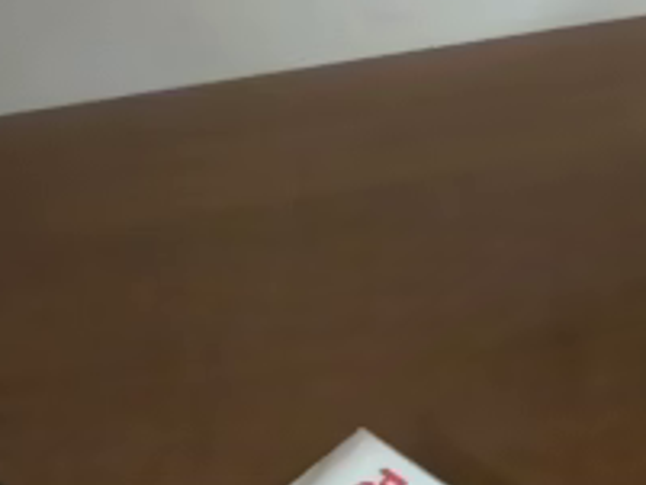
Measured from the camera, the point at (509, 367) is 0.37 meters away.
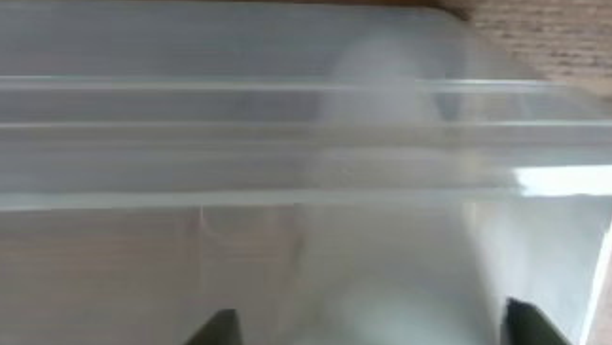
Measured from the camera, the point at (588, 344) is 0.22 meters away.
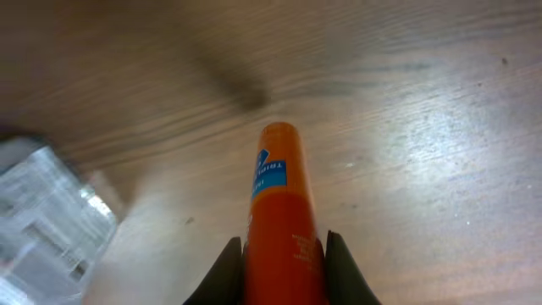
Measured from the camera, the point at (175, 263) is 0.30 meters away.
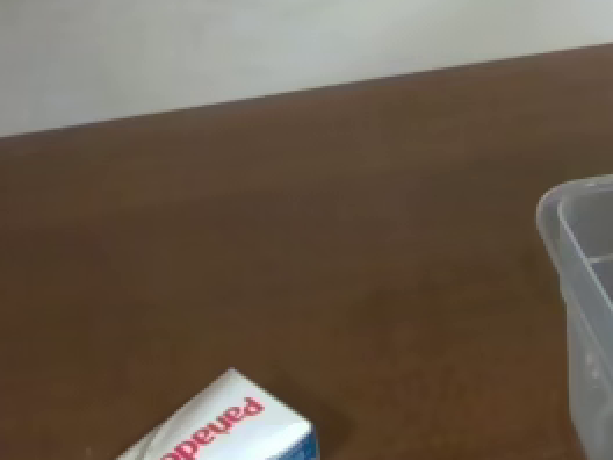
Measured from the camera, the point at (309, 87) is 0.62 meters away.
